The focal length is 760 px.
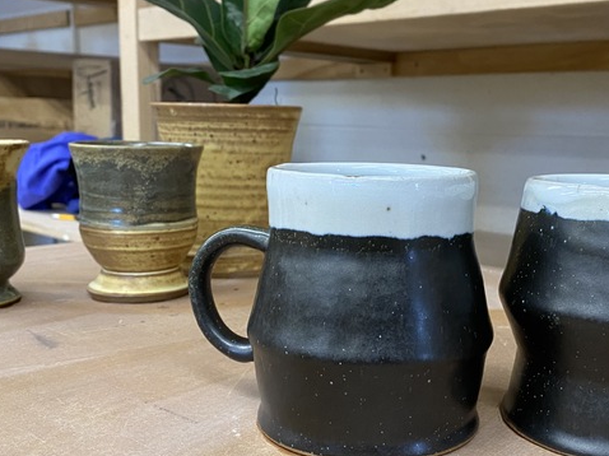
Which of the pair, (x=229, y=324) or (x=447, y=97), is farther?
(x=447, y=97)

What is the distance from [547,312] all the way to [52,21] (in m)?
2.46

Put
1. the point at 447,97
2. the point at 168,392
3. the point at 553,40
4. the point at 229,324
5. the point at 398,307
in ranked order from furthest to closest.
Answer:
the point at 447,97 → the point at 553,40 → the point at 229,324 → the point at 168,392 → the point at 398,307

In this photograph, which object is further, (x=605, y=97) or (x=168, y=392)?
(x=605, y=97)

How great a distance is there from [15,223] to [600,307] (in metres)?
0.49

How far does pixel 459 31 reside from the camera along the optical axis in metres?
1.02

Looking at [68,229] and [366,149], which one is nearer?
[68,229]

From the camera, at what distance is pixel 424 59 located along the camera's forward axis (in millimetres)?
1424

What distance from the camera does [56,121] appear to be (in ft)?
5.93

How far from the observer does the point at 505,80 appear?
1315mm

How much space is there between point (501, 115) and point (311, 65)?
0.46m

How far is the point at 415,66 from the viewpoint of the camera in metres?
1.44

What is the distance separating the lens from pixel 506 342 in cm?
55

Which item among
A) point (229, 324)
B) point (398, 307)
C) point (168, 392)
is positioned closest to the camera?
point (398, 307)

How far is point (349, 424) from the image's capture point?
0.35 meters

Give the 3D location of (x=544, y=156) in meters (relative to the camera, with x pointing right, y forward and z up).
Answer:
(0.41, 1.28, 0.12)

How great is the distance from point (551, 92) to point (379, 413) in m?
1.03

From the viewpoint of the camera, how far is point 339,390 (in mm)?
347

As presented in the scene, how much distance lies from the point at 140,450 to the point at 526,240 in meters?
0.22

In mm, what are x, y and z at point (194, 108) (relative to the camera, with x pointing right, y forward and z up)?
(-104, 742, 113)

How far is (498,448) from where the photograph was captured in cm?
37

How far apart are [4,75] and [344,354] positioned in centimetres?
170

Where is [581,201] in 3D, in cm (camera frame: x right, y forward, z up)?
(13, 35, 1)
